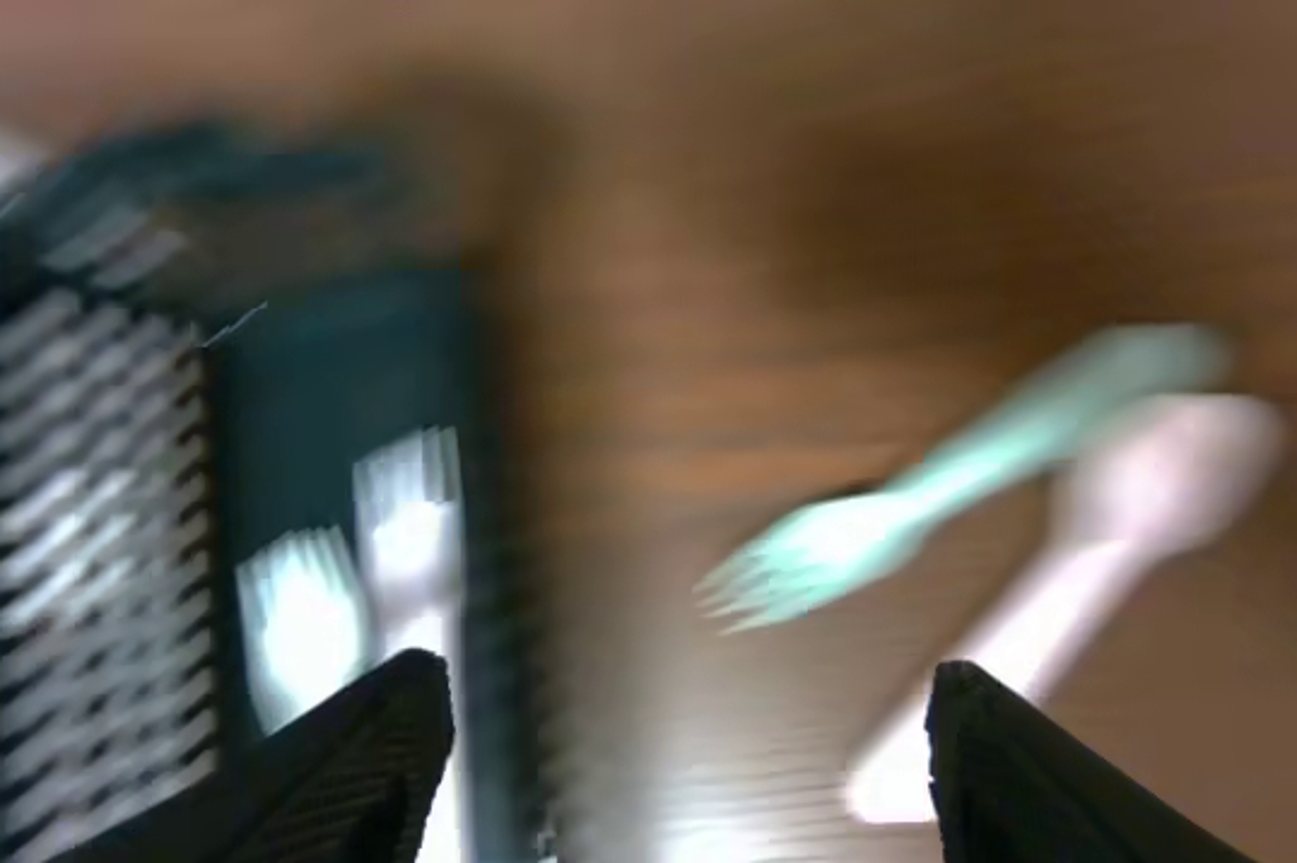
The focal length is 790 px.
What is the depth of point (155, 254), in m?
0.227
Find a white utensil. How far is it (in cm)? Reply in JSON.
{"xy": [1078, 579], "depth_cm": 23.9}
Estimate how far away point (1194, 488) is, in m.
0.237
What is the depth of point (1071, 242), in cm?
24.7
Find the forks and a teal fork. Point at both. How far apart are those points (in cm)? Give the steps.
Forks: pixel (309, 613), depth ≈ 25.8 cm
Teal fork: pixel (958, 485), depth ≈ 24.5 cm
Gap in the image plane ≈ 21.4 cm
Depth gap = 25.8 − 24.5 = 1.3 cm
Straight-line distance = √(gap in the image plane² + depth gap²) = √(21.4² + 1.3²) = 21.4 cm
